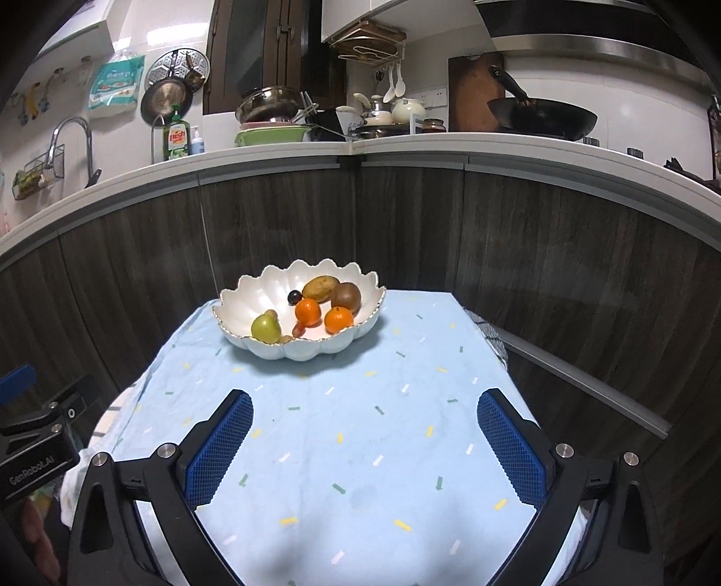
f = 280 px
The spot at 193,105 — depth?
Answer:
73.3 centimetres
The spot at 528,157 — depth?
Answer:
34.8 centimetres
The spot at 577,424 — depth?
Answer:
41.3 centimetres
